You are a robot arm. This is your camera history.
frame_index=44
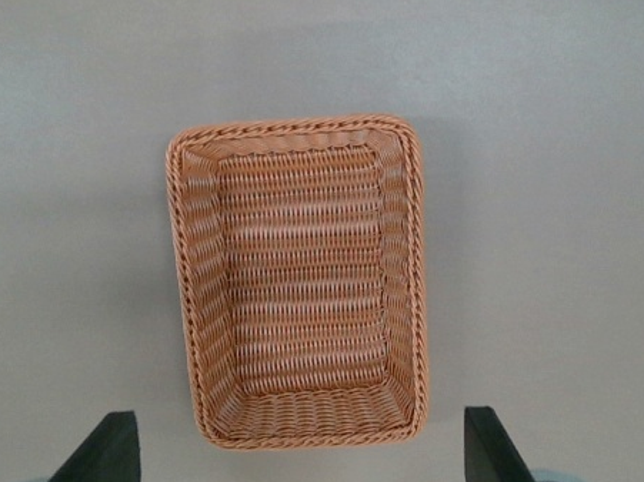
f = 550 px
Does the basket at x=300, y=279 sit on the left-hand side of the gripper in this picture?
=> yes
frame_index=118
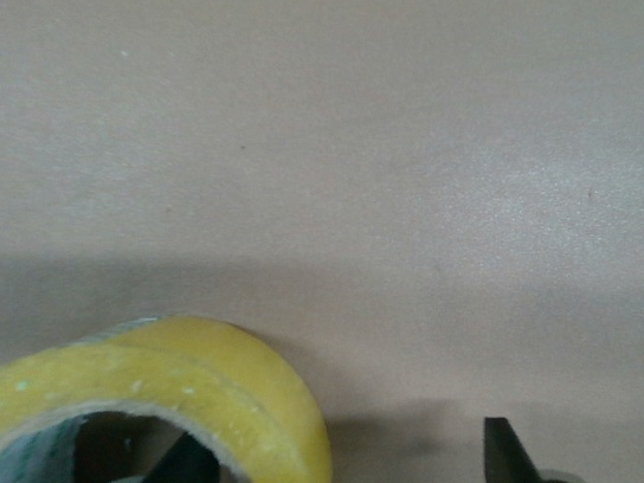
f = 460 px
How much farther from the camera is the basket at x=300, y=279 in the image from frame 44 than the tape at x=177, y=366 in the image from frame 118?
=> 19.2in
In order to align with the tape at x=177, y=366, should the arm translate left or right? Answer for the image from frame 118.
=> left
